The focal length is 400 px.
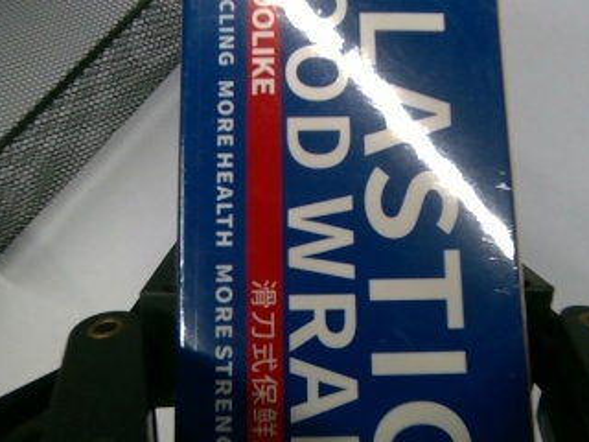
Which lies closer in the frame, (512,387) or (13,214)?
(512,387)

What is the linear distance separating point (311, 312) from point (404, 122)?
37 millimetres

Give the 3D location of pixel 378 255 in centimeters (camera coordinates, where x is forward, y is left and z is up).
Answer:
(6.8, -1.4, -0.6)

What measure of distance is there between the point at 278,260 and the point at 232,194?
1.4cm

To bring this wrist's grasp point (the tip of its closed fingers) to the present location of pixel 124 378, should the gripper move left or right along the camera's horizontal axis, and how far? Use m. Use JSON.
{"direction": "left", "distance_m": 0.033}

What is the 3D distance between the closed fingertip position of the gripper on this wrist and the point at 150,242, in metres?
0.14

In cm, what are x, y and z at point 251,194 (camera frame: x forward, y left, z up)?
(6.9, 0.7, 0.5)

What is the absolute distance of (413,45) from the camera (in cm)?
7.2

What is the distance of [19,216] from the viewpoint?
0.21m

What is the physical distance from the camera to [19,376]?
207 millimetres

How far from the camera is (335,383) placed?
65 millimetres

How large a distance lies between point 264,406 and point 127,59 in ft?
0.64

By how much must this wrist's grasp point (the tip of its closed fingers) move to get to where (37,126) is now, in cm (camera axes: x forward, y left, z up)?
(7.1, 12.7, 5.0)

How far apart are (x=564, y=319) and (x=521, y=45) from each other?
0.22 metres

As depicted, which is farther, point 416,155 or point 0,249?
point 0,249

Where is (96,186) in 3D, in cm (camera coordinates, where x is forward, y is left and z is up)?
(23.1, 11.5, 2.0)

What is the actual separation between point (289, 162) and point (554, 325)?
2.15 inches

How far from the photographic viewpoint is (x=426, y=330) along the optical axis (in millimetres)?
66

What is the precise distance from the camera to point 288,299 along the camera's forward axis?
0.07m

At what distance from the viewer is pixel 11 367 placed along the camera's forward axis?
0.685ft

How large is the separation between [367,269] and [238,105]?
0.119 feet

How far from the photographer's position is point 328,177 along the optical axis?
0.227 ft

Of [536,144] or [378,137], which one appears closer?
[378,137]

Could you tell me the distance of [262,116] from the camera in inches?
2.77

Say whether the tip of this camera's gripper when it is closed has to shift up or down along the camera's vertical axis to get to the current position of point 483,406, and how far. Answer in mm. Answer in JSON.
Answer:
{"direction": "down", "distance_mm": 24}
